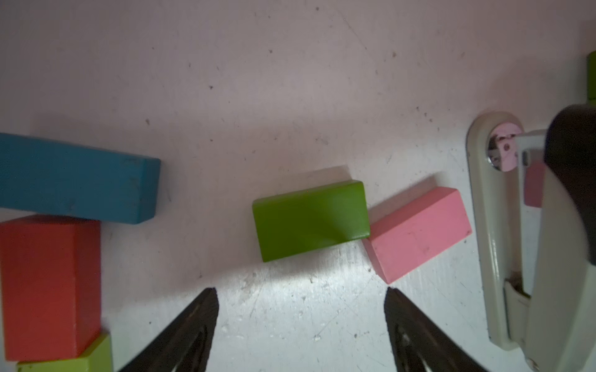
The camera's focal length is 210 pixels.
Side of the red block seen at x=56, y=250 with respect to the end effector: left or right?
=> Hmm, left.
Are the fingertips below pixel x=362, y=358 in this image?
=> No.
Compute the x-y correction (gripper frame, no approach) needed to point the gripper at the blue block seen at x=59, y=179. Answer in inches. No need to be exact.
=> Go 4 inches to the left and 2 inches up.
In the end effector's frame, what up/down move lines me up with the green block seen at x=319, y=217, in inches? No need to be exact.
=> You'd move 1 inch up.
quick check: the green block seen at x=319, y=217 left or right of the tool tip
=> Right!
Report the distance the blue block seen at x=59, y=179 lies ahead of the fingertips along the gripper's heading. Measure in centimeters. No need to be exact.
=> It's 2 centimeters.
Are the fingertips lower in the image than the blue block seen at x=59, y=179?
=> Yes.
